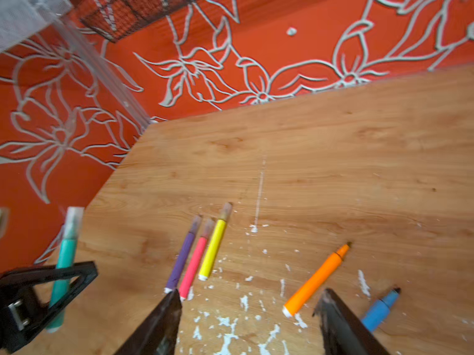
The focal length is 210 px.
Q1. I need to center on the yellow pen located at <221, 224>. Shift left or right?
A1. Left.

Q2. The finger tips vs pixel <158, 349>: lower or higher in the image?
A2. Higher.

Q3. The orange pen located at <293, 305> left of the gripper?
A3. No.

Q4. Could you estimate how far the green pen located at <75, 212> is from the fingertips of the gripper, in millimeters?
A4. 266mm.

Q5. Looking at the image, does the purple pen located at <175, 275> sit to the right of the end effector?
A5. No.

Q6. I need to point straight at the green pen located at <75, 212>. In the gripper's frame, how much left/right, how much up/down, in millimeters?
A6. Left by 210mm, down by 59mm.

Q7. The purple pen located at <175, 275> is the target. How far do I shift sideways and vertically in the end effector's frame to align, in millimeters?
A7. Left by 125mm, down by 209mm.

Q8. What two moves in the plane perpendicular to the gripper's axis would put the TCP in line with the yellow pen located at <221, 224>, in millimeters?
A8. Left by 50mm, down by 153mm.

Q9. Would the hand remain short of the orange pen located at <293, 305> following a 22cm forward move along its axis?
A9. No.

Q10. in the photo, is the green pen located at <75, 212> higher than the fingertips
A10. Yes.

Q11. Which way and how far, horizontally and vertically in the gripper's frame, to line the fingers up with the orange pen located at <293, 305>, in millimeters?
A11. Right by 57mm, down by 163mm.

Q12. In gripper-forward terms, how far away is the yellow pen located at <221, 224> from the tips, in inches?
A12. 9.7in.

